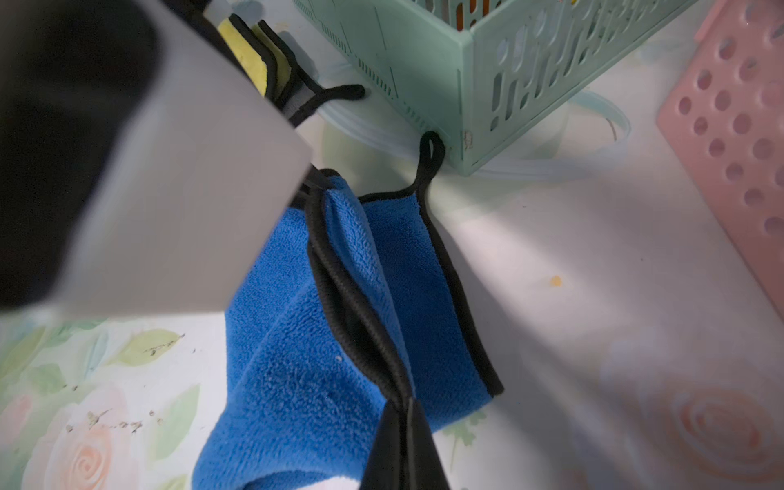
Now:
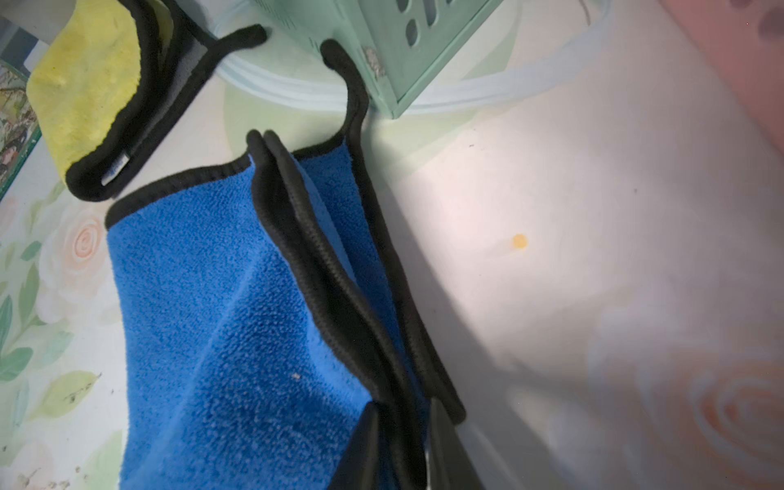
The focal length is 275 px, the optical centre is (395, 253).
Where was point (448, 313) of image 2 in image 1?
[498, 325]
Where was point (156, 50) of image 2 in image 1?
[275, 84]
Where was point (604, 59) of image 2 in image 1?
[623, 165]
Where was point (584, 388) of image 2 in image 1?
[598, 392]
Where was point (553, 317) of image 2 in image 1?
[578, 338]
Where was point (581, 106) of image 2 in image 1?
[606, 194]
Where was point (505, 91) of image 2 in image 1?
[552, 173]
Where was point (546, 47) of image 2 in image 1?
[583, 149]
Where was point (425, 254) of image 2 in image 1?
[483, 279]
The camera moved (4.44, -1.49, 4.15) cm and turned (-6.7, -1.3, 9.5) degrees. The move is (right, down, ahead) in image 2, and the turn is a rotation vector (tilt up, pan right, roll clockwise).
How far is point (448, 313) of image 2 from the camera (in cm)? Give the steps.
In image 1: (498, 325)
Lens distortion: small
Corrected for the turn = (498, 325) rotated by (6.7, 1.3, -9.5) degrees = (511, 274)
Shift in x = 511 - 448 = 63 px
Pixels from centre = 511 - 395 = 116 px
Depth = (focal length * move right - pixels from centre * move ahead) / shift = (275 * 4.44 - 116 * 4.15) / 63 = (1221 - 481.4) / 63 = 739.6 / 63 = 11.7 cm
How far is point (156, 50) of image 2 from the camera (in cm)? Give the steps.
In image 1: (275, 84)
Lens distortion: small, but non-square pixels can throw off triangulation
Depth by eye ≈ 20.4 cm
